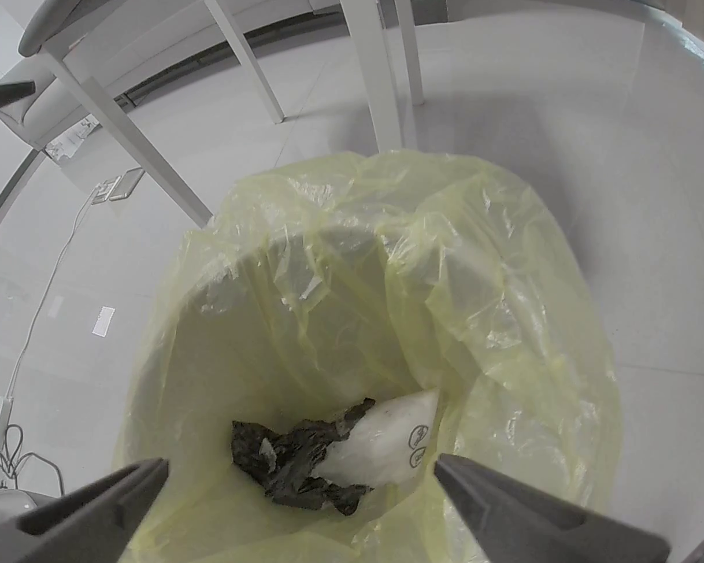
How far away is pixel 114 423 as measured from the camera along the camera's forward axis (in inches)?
15.20

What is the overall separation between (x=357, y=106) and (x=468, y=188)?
614 mm

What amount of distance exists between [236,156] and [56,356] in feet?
2.25

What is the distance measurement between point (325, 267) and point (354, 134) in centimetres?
51.9

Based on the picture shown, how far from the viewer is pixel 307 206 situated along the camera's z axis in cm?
15.8

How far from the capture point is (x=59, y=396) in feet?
1.47

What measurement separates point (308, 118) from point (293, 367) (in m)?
0.64

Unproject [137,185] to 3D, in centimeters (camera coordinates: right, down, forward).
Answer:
(-63.7, -31.2, 75.2)

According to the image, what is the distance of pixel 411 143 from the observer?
0.54 meters

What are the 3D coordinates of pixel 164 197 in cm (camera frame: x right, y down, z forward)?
(-47.3, -22.7, 66.7)

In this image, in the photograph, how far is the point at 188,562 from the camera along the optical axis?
0.338 ft

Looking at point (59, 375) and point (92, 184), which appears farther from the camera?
point (92, 184)

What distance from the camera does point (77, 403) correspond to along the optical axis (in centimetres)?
42.7

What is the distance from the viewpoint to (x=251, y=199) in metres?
0.18

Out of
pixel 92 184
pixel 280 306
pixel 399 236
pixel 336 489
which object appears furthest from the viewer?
pixel 92 184

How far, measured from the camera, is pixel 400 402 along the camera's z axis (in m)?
0.26

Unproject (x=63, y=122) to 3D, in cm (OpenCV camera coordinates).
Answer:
(-169.3, -104.6, 119.8)

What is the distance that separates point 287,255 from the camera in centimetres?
15.7

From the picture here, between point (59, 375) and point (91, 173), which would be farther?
point (91, 173)

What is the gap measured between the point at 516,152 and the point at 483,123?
95 mm

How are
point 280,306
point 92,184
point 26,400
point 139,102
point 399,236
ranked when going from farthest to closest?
point 139,102
point 92,184
point 26,400
point 280,306
point 399,236

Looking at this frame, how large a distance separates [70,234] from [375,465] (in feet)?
3.86

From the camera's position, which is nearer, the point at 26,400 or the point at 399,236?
the point at 399,236
